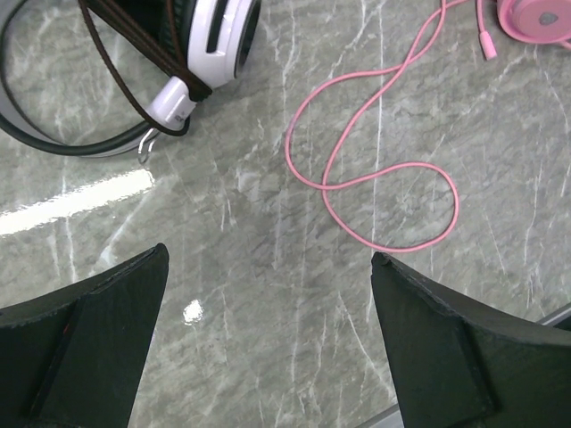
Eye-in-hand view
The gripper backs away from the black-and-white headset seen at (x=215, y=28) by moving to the right.
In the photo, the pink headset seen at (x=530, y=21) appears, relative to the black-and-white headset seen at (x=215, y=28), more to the right.
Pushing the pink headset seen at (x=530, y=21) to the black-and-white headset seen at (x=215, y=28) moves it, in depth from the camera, closer
